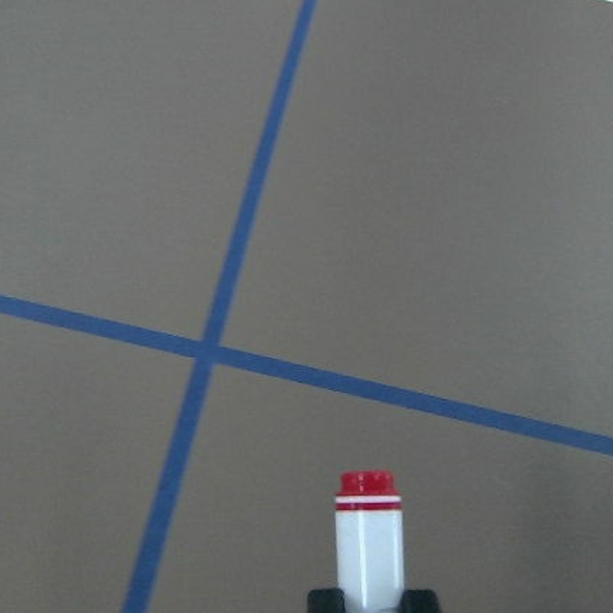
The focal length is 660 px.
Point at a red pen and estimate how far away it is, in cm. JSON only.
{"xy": [367, 535], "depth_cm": 16.0}
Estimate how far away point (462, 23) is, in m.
0.57
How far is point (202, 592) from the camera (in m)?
0.30
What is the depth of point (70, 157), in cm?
42.8
